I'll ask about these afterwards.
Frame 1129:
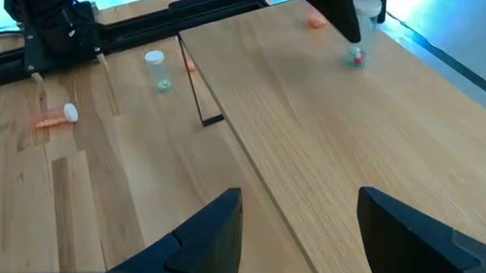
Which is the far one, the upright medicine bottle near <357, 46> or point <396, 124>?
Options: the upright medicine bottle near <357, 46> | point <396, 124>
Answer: the upright medicine bottle near <357, 46>
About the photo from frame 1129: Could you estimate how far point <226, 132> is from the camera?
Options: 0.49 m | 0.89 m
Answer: 0.49 m
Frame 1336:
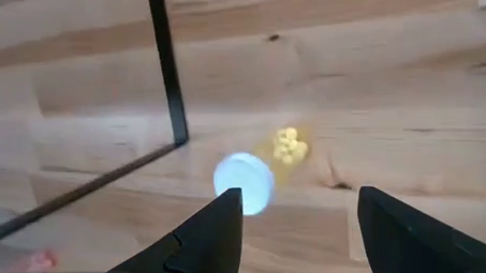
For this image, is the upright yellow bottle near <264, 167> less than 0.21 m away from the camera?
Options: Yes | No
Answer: Yes
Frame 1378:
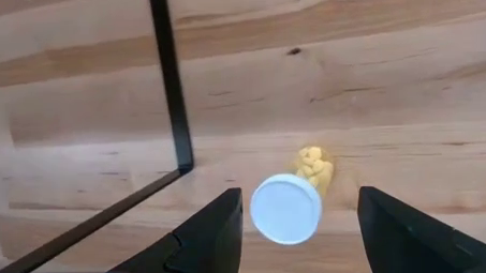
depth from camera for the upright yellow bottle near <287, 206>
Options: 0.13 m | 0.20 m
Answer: 0.13 m
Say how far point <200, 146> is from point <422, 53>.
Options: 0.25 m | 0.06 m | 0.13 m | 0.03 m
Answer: 0.13 m
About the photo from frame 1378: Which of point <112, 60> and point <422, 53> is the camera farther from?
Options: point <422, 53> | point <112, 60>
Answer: point <112, 60>
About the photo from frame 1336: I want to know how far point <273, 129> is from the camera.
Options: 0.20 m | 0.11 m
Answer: 0.20 m
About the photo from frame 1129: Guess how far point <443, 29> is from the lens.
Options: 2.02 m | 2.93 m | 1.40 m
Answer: 2.02 m
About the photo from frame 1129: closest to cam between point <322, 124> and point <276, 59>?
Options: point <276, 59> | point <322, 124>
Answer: point <322, 124>
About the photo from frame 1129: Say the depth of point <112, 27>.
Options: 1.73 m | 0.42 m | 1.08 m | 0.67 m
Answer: 0.67 m
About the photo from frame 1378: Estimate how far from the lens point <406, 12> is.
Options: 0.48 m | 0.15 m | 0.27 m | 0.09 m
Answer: 0.15 m
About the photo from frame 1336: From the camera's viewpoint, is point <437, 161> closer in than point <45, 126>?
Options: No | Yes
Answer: Yes
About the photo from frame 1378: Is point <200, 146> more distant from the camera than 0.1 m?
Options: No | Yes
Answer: Yes
